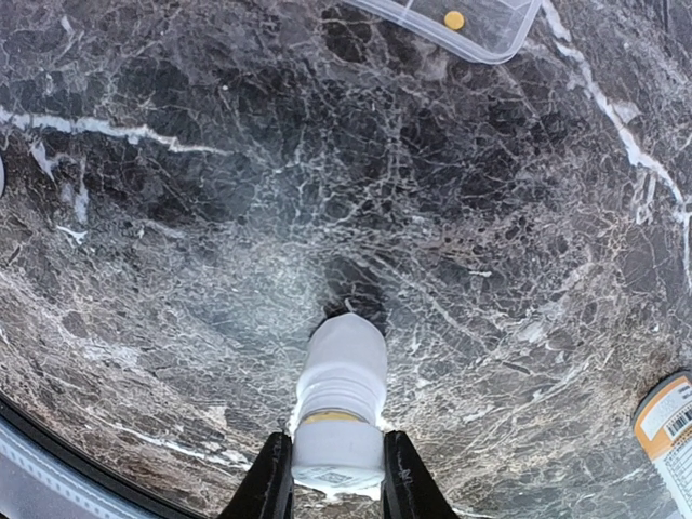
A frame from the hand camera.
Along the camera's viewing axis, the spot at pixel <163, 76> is 0.105 meters out.
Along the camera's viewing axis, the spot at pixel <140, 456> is 0.192 meters out.
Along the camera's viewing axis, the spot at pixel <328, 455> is 0.078 meters out.
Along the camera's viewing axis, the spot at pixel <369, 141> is 0.112 meters out.
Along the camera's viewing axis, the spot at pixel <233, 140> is 0.114 meters out.
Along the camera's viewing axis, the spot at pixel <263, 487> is 0.068 meters out.
